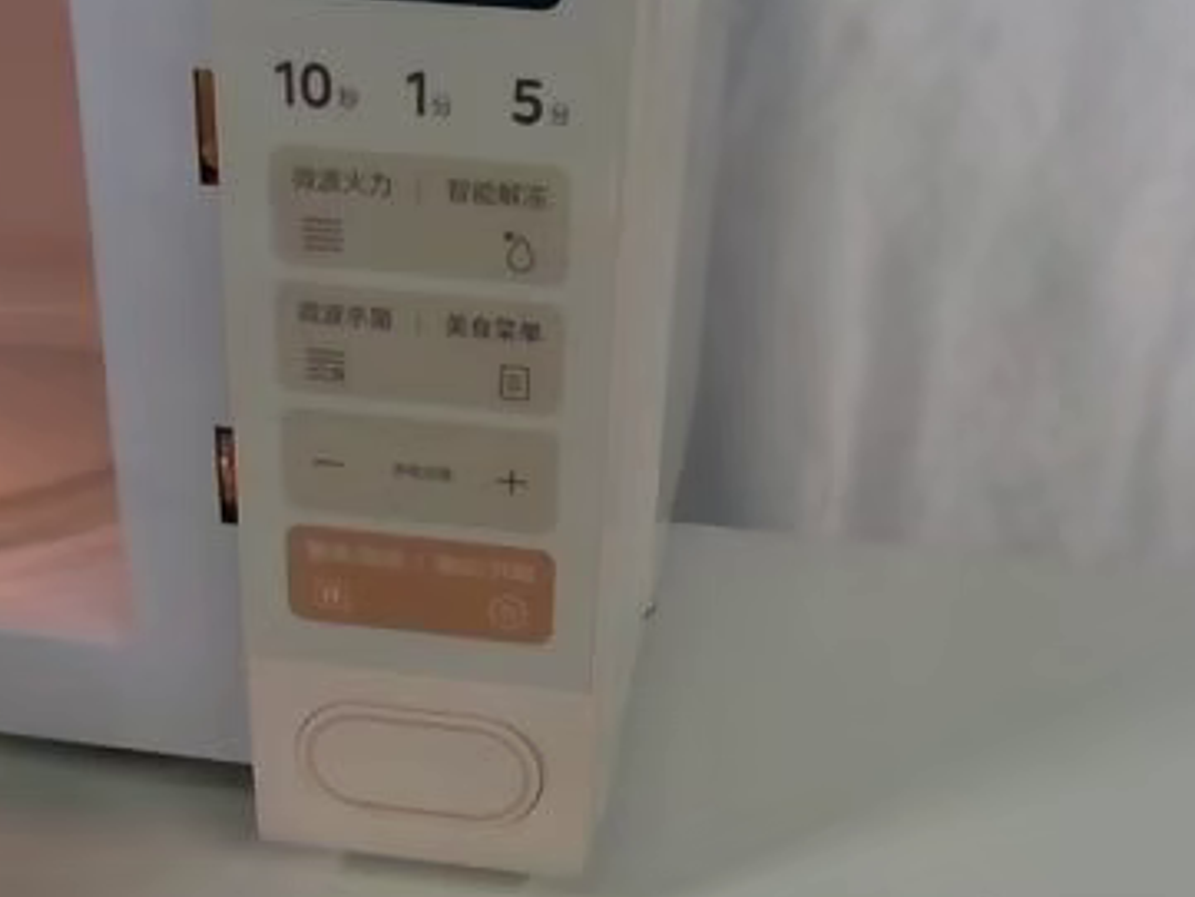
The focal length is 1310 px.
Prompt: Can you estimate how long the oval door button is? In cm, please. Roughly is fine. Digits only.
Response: 6

